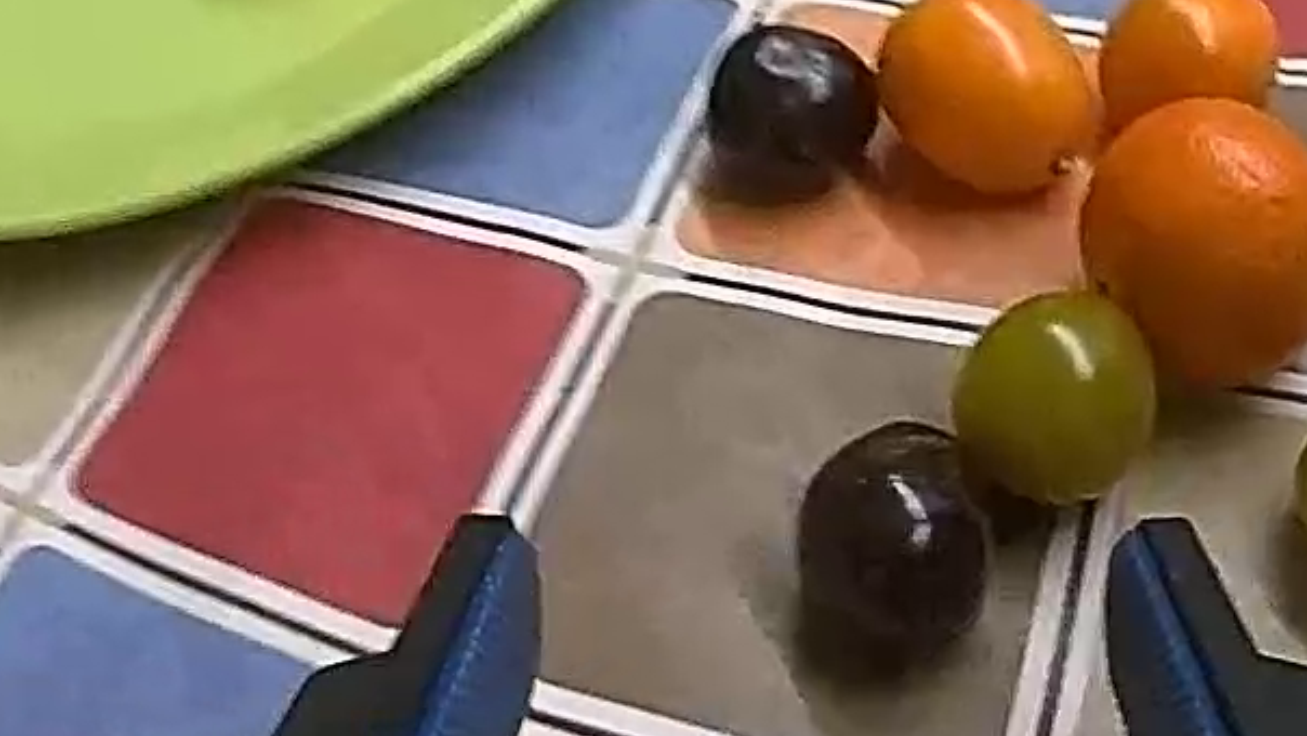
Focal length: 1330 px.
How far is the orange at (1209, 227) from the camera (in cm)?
18.1
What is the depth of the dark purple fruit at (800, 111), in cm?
21.5
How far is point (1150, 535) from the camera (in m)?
0.114
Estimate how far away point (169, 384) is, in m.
0.196
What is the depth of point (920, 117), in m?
0.208
